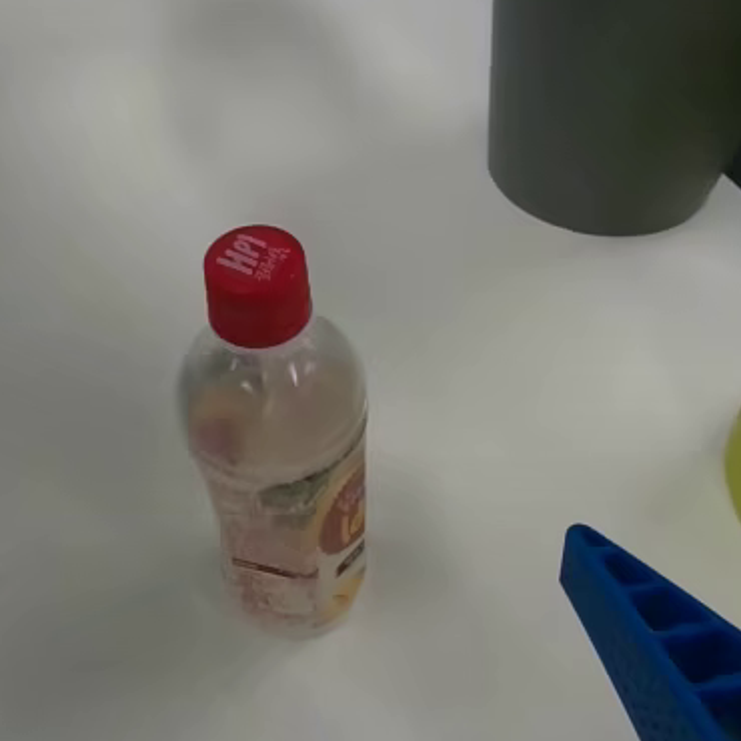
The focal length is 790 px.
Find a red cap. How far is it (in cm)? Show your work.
Pixel: (253, 285)
Opposite edges: (257, 227), (257, 347)
Size in the image = 347 − 227 = 120 px
Physical size ≈ 3.5 cm
Depth = focal length × physical size ÷ size in the image = 790 × 3.5 ÷ 120 = 23.0 cm
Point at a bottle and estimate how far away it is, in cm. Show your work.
Pixel: (275, 417)
Opposite edges: (187, 430), (363, 430)
Size in the image = 363 − 187 = 176 px
Physical size ≈ 5.9 cm
Depth = focal length × physical size ÷ size in the image = 790 × 5.9 ÷ 176 = 26.5 cm
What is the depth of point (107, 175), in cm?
60.5
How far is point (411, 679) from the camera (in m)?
0.347
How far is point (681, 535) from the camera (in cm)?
38.1
